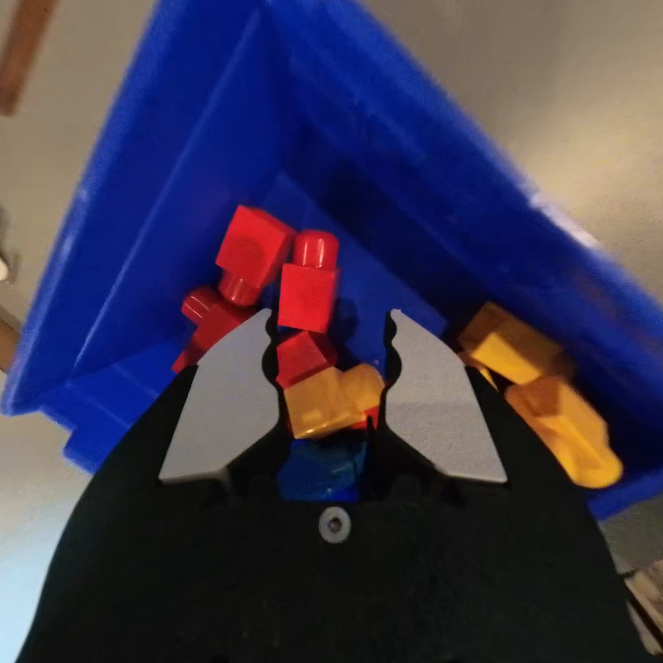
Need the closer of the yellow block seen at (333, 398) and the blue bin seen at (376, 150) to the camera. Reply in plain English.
Pretty sure it's the blue bin.

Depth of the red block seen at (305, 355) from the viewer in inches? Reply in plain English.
It's 7.0 inches away.

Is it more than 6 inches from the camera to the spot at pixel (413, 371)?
no

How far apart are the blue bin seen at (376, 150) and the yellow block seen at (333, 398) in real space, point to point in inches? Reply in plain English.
roughly 5.0 inches

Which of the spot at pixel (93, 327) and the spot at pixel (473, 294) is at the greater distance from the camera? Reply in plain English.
The spot at pixel (473, 294) is more distant.

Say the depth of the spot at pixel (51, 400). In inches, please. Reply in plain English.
Roughly 5.7 inches.

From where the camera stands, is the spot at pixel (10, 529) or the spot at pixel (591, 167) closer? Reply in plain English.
the spot at pixel (591, 167)

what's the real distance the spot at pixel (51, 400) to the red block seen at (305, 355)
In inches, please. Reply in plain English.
~5.3 inches

